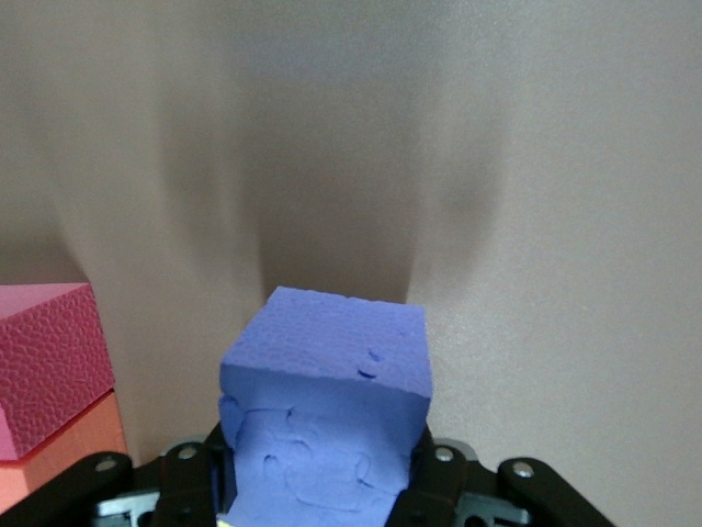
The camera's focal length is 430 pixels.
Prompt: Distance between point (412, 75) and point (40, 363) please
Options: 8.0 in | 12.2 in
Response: 8.0 in

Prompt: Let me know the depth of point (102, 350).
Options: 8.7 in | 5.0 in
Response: 8.7 in

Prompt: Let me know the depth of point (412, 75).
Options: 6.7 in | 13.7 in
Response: 6.7 in

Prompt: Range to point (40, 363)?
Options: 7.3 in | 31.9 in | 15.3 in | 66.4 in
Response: 7.3 in

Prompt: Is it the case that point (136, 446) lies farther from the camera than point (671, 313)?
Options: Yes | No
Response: Yes

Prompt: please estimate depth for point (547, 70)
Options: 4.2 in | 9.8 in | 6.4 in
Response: 6.4 in

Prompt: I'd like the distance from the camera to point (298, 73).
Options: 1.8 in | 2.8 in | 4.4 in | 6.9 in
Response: 6.9 in

